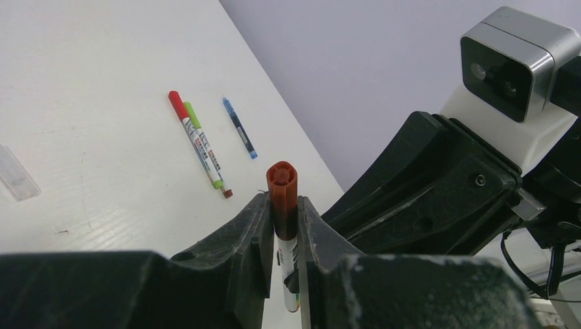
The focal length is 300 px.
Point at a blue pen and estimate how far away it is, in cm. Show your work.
Position in the image: (225, 99)
Opposite edges: (223, 96), (255, 158)
Apparent span = √((255 − 223)² + (158 − 96)²) = 70 px
True span ≈ 11.8 cm
Depth = focal length × true span / apparent span = 300 × 11.8 / 70 = 50.6 cm
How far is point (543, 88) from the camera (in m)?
0.129
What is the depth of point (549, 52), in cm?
12.1
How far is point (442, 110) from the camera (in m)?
0.185
